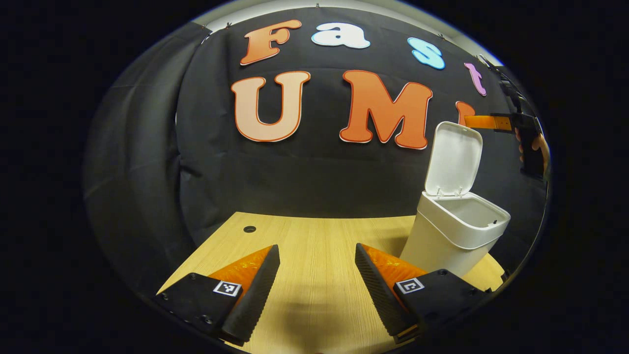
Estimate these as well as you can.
point (179, 185) distance to camera: 44.0 centimetres
camera-to-light wood desktop seen at (314, 235) distance: 56.7 centimetres
the light wood desktop seen at (314, 235)–point (179, 185) distance: 58.1 centimetres
viewer distance to point (234, 240): 50.5 centimetres
estimated depth of point (358, 186): 58.5 centimetres
camera-to-point (184, 210) distance: 48.7 centimetres
